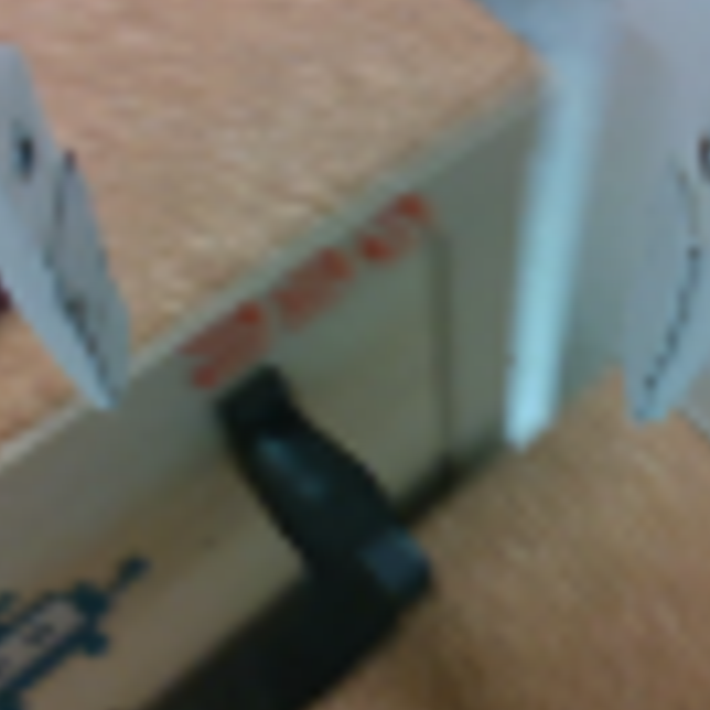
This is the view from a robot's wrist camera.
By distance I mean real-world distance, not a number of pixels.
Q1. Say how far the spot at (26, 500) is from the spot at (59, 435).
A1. 2.1 centimeters

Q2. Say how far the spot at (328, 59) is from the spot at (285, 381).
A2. 9.6 centimeters

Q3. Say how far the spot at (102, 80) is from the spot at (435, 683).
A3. 24.1 centimeters

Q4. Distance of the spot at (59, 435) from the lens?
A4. 29.3 centimeters

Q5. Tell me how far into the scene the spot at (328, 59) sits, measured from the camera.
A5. 32.9 centimeters

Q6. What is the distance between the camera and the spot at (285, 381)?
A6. 34.0 centimeters

